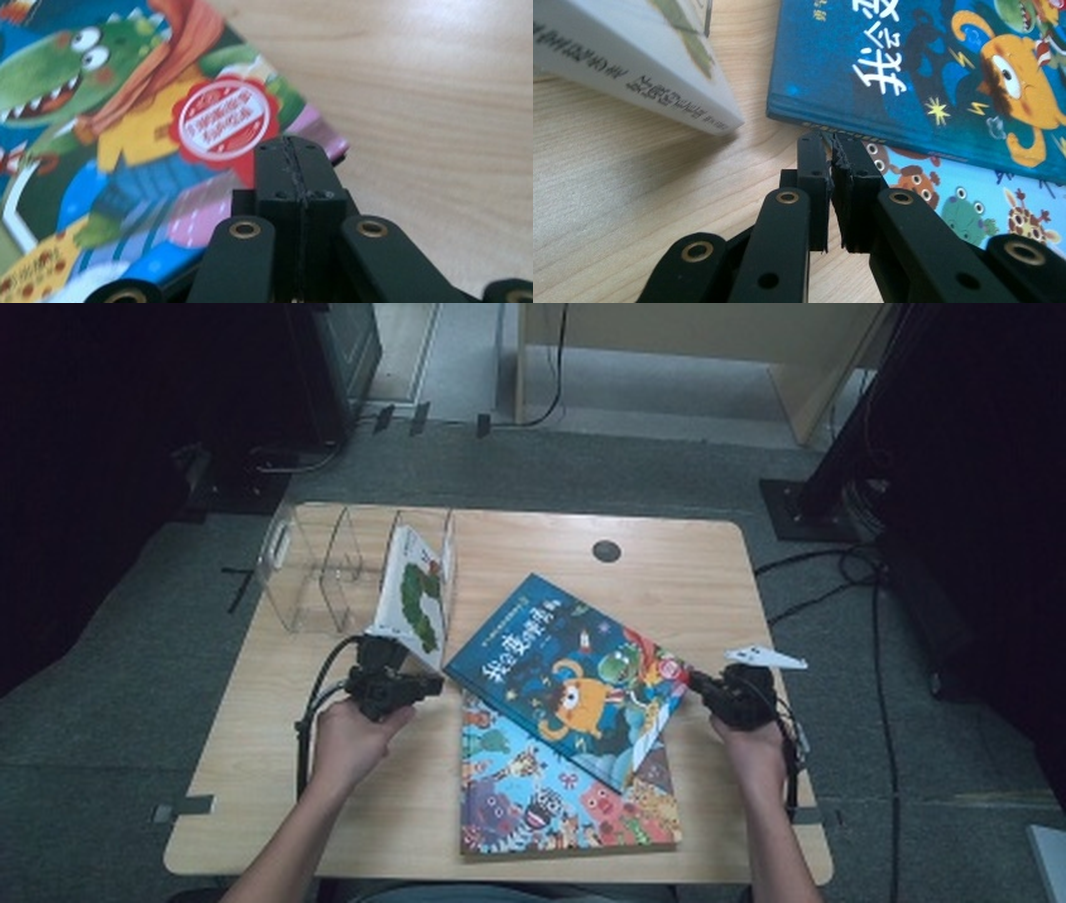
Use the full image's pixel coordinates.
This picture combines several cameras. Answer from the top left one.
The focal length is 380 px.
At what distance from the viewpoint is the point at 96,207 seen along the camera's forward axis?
9.8 centimetres

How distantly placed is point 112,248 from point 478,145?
0.434ft

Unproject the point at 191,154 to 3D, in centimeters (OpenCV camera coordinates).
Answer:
(-2.1, 0.1, 10.5)

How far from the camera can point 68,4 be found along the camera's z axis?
0.17 m

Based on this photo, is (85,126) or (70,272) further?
(85,126)

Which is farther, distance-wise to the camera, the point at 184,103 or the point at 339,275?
the point at 184,103

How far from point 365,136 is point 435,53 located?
0.178ft

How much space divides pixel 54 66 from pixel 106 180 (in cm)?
6.6

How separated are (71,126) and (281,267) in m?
0.08

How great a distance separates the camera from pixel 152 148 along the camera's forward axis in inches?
4.25

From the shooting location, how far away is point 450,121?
15.1cm

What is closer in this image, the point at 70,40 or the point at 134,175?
the point at 134,175

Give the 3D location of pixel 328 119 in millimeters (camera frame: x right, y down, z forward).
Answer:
(26, -13, 158)

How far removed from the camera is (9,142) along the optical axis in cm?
11.7

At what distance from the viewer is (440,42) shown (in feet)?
0.56

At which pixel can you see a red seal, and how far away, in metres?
[222, 122], 0.112 metres

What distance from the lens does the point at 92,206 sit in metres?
0.10

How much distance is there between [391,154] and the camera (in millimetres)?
147
